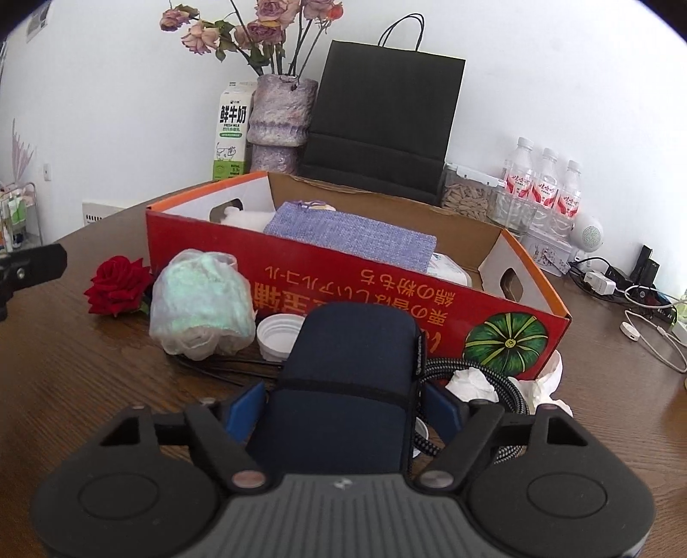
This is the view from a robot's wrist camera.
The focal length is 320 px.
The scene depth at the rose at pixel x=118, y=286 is 0.198 m.
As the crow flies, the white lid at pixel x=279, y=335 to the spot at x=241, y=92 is 0.610 m.
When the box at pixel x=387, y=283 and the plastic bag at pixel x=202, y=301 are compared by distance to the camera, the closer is the plastic bag.
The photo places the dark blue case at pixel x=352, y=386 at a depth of 0.128 m.
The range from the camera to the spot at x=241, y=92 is 0.538 m.
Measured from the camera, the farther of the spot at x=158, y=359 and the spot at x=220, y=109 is the spot at x=220, y=109.
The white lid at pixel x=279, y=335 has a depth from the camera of 0.204 m.
